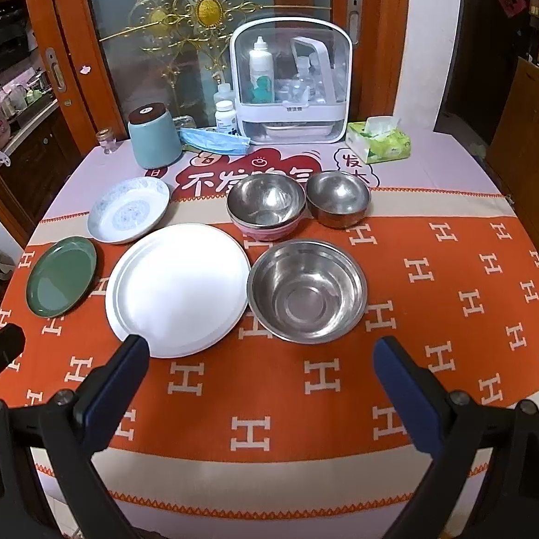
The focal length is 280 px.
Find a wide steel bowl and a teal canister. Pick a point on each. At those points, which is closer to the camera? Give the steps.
Wide steel bowl: pixel (307, 292), depth ≈ 39.0 cm
Teal canister: pixel (156, 142), depth ≈ 54.7 cm
Comparison: 39.0 < 54.7
Answer: wide steel bowl
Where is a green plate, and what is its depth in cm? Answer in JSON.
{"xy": [61, 277], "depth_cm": 42.1}
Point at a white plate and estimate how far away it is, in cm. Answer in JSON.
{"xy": [176, 289], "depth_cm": 40.2}
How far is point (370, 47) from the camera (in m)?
0.53
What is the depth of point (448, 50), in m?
0.48
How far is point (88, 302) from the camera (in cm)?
39.4
